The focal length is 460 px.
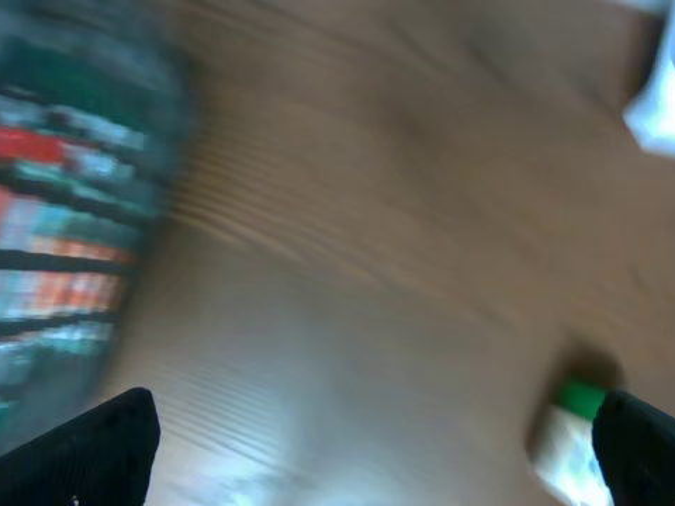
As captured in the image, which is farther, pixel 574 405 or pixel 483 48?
pixel 483 48

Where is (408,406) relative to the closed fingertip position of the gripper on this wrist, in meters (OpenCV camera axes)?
(0.057, 0.103, 0.307)

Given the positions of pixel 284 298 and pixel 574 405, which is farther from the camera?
pixel 284 298

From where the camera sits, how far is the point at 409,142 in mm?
421

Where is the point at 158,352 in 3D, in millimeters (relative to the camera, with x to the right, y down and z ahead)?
(-157, 87, 414)

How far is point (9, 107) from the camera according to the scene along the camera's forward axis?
39.4cm

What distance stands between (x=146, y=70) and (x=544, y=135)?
36.5cm

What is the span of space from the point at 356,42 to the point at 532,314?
0.302 meters

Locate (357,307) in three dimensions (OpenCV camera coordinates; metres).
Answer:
(0.019, 0.049, 0.411)

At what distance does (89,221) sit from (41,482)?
369mm

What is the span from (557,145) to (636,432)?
0.396 metres

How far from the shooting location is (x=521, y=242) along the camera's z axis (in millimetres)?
410

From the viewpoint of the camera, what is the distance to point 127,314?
417 millimetres

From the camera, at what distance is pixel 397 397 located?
40.3 centimetres

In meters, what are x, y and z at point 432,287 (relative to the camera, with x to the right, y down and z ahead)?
(0.086, 0.031, 0.409)

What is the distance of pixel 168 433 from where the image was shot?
0.408m

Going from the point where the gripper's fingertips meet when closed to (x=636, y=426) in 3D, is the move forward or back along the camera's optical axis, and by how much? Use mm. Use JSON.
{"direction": "back", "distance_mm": 18}

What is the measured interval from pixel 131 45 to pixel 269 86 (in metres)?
0.120

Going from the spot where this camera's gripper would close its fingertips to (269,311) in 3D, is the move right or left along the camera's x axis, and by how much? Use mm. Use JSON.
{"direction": "left", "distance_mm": 66}

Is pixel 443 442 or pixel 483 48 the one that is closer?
pixel 443 442

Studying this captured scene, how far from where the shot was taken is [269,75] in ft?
1.416

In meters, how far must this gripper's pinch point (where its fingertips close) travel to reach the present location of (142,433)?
0.047

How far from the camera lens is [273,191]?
1.385 feet

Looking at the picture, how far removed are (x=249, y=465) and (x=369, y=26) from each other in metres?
0.417

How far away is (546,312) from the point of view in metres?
0.403
